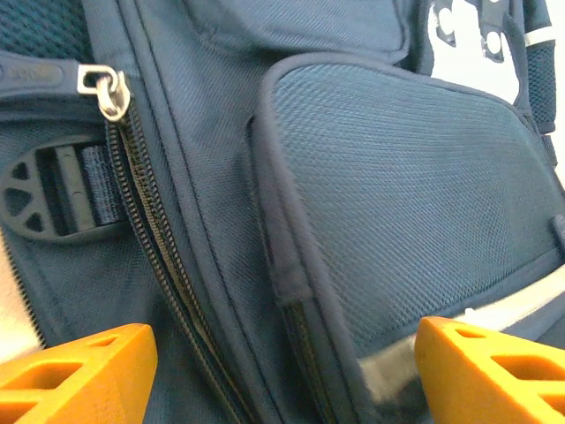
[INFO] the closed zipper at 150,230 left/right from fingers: 40mm left
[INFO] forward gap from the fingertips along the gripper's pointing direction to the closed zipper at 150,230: 19mm
